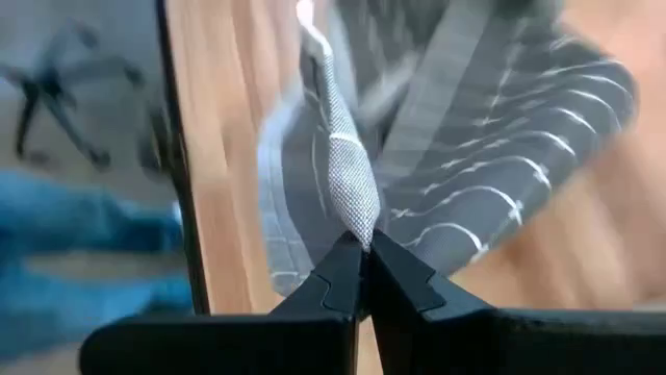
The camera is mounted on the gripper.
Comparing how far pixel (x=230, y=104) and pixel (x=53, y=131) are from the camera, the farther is pixel (x=53, y=131).
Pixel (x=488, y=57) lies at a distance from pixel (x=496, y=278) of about 20.0 cm.
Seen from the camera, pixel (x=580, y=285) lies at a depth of 28.8 cm.
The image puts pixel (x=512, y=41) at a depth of 30.1 cm.
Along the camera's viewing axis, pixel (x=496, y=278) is 30.6 cm out.
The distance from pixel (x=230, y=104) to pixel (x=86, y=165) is 142.2 cm.
